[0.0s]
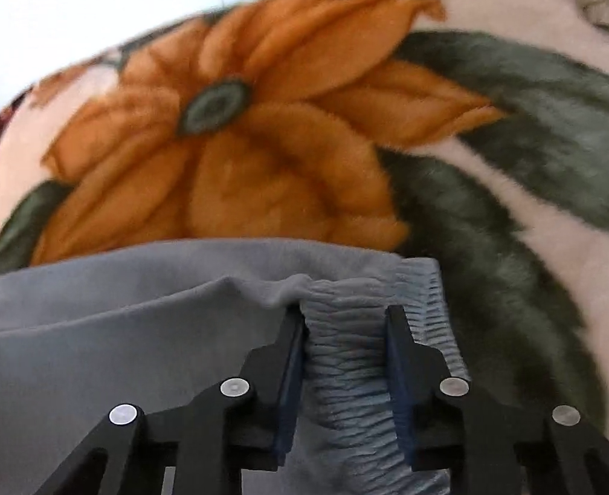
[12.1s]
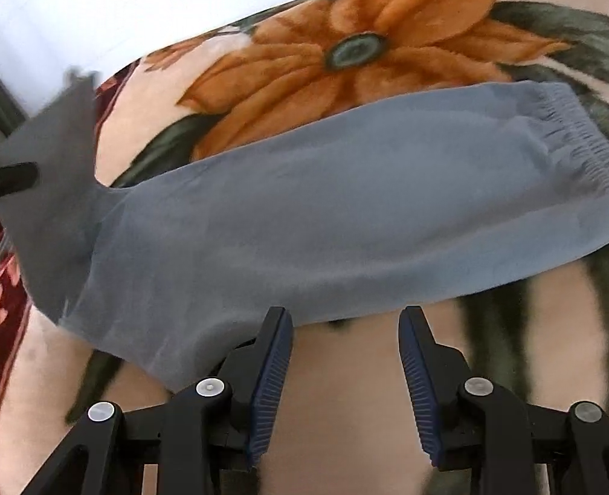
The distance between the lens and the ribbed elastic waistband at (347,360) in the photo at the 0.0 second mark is four inches.
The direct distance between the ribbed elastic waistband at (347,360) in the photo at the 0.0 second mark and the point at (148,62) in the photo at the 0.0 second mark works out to seventeen inches.
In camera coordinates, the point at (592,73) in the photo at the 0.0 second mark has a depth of nine inches.
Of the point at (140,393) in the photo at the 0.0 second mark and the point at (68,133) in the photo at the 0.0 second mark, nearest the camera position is the point at (140,393) in the photo at the 0.0 second mark.
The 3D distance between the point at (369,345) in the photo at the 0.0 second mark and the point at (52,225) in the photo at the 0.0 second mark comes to fourteen inches.
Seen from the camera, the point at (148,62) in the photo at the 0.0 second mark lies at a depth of sixteen inches.
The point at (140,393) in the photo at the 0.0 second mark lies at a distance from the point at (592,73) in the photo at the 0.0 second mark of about fifteen inches.
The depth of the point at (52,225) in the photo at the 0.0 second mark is thirteen inches.
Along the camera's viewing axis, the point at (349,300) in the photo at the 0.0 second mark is five inches out.
